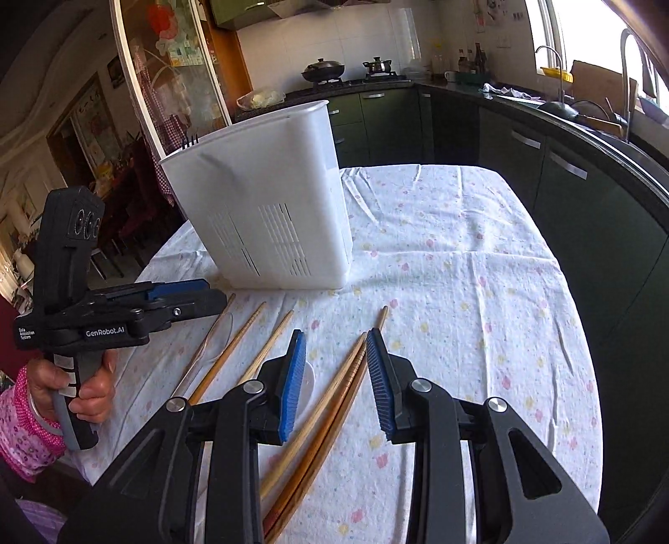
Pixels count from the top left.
[request] What's the depth to point (374,437), in meters?
[reply] Around 0.141 metres.
[request] Tell me how far into the scene point (427,270) sits, measured from the camera. [meters]
[reply] Around 0.229 metres.
[request] Which object lies further away from the lens, point (380,157) or point (312,99)?
[reply] Point (380,157).
